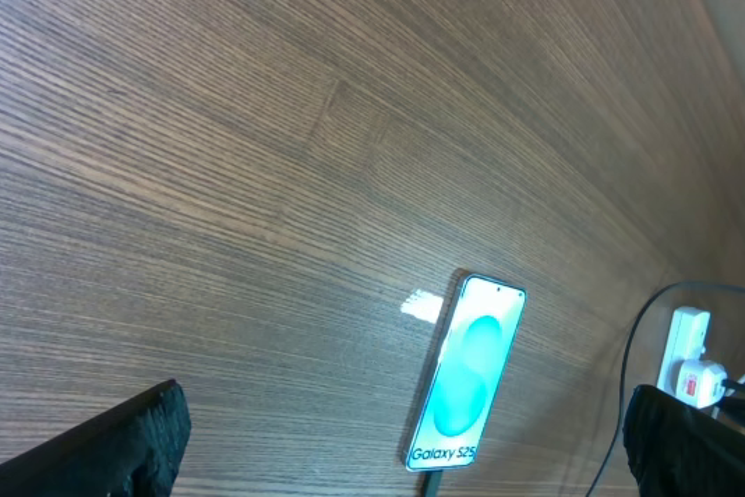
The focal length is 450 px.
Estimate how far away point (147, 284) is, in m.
0.205
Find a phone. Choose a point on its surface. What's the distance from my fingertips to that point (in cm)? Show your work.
Where the fingertips would meet: at (409, 407), depth ≈ 9.5 cm
Phone: at (488, 303), depth ≈ 33.1 cm
Ahead = object depth - fingertip depth = 33.1 - 9.5 = 23.6 cm
Right of the fingertips ≈ 5.6 cm
Down from the fingertips ≈ 0.8 cm
Distance = sqrt(ahead^2 + right^2 + down^2) = sqrt(23.6^2 + 5.6^2 + 0.8^2) = 24.3 cm
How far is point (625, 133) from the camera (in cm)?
41.2
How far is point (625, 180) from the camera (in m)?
0.425
